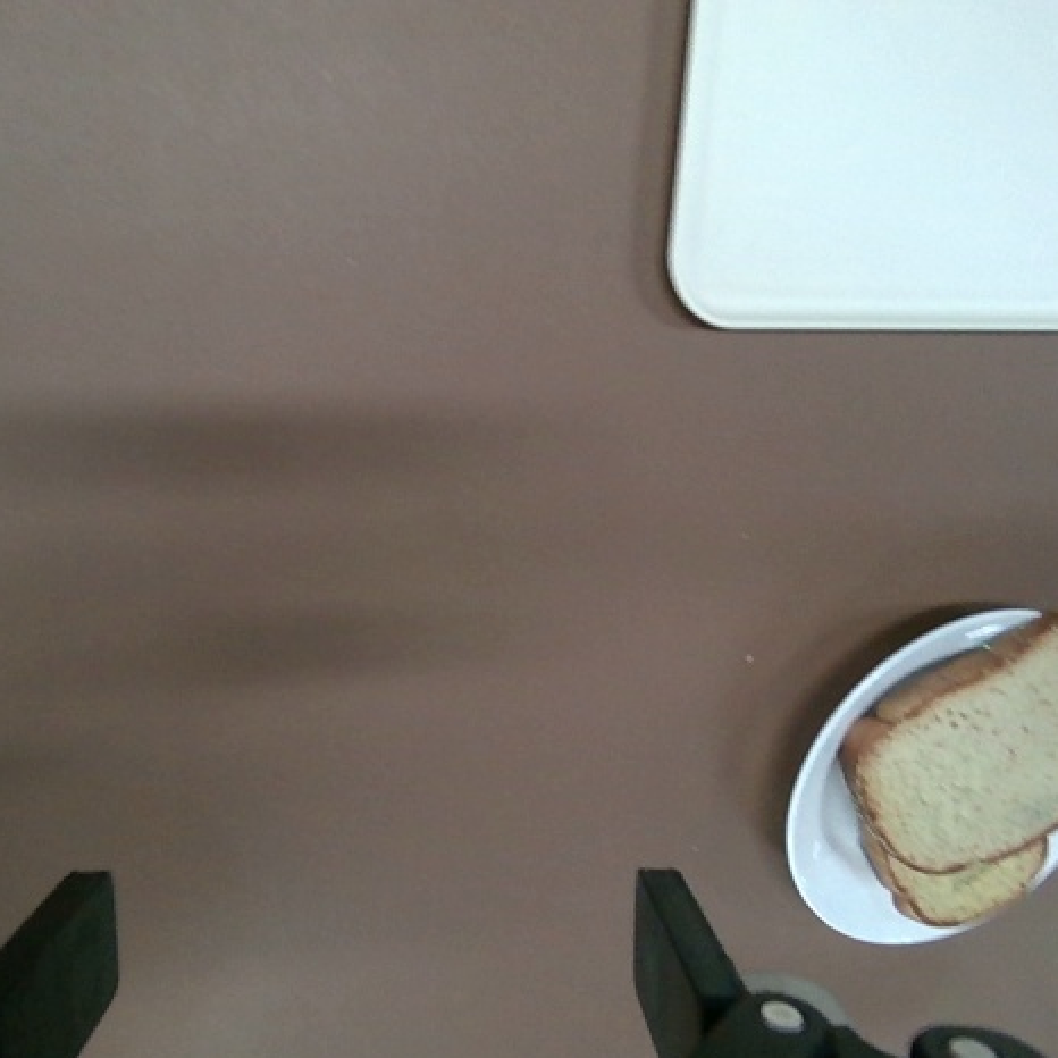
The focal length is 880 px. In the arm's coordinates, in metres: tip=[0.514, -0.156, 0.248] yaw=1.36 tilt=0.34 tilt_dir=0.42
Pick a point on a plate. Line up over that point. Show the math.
Plate: at (832, 875)
Where the gripper would land: (293, 499)
Gap right in the image ≈ 0.294 m
Gap up in the image ≈ -0.248 m
Image right, in the arm's axes = (cos(yaw), sin(yaw)) = (cos(1.36), sin(1.36)) = (0.209, 0.978)
Image up, in the arm's axes = (-sin(yaw), cos(yaw)) = (-0.978, 0.209)
Move = gap right × image right + gap up × image up = 0.294 × (0.209, 0.978) + (-0.248) × (-0.978, 0.209) = (0.304, 0.236) m
Goal = tip + move = (0.514, -0.156) + (0.304, 0.236) = (0.818, 0.080) m
Distance to move = √(0.304² + 0.236²) = 0.385 m
Already lined up (within 0.02 m)? 0.385 ≥ 0.02, so no
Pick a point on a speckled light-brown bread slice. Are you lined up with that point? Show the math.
Speckled light-brown bread slice: at (1009, 750)
Where the gripper would land: (293, 499)
Gap right in the image ≈ 0.364 m
Gap up in the image ≈ -0.153 m
Image right, in the arm's axes = (cos(yaw), sin(yaw)) = (cos(1.36), sin(1.36)) = (0.209, 0.978)
Image up, in the arm's axes = (-sin(yaw), cos(yaw)) = (-0.978, 0.209)
Move = gap right × image right + gap up × image up = 0.364 × (0.209, 0.978) + (-0.153) × (-0.978, 0.209) = (0.226, 0.324) m
Goal = tip + move = (0.514, -0.156) + (0.226, 0.324) = (0.740, 0.168) m
Distance to move = √(0.226² + 0.324²) = 0.395 m
Lined up (within 0.02 m)? 0.395 ≥ 0.02, so no
